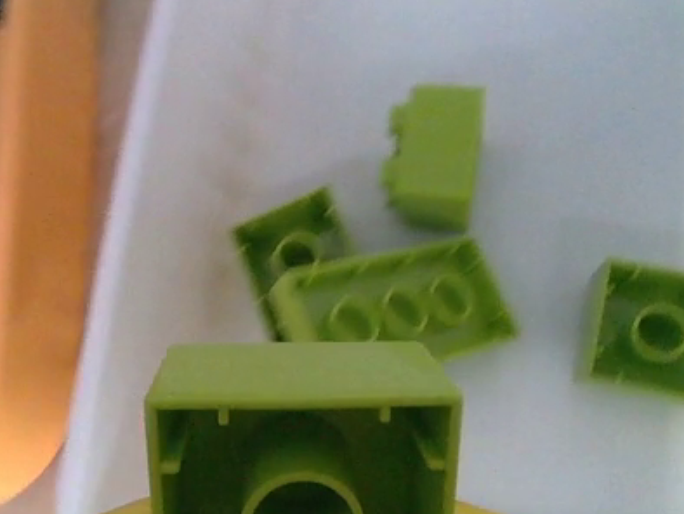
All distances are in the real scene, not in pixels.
What is the Euclidean distance between point x=210, y=497 and point x=566, y=348?
5.6in
What is the Euclidean distance between point x=21, y=37 and the white rounded plastic tray seen at x=589, y=30?
6.5in
What is the Euclidean distance between point x=341, y=101 and point x=82, y=336?
4.4in
What is the Euclidean distance between point x=216, y=488 and point x=141, y=92?
4.5in
